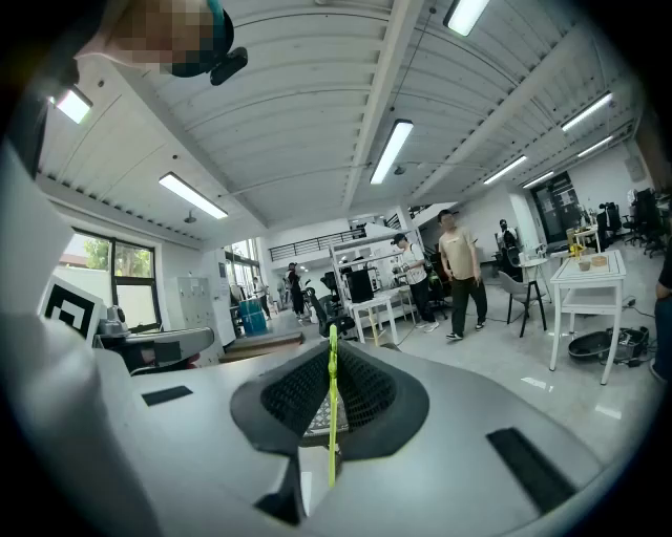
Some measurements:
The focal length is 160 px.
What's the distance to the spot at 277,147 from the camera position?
1548 mm
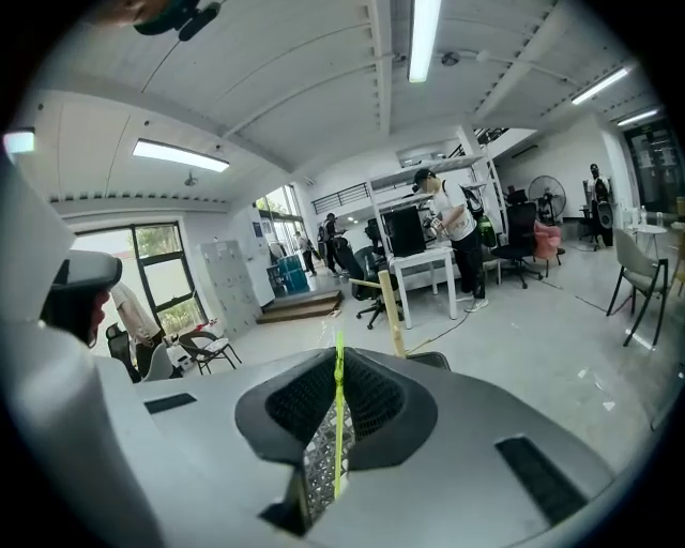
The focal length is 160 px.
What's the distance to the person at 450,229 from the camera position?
1531 mm
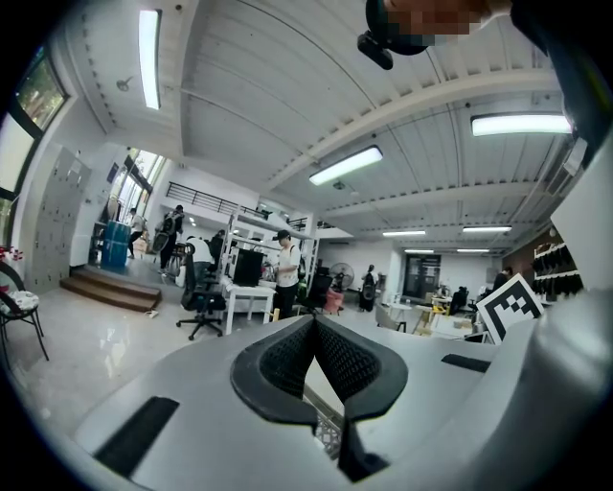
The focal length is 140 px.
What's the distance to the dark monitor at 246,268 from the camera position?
1730 mm
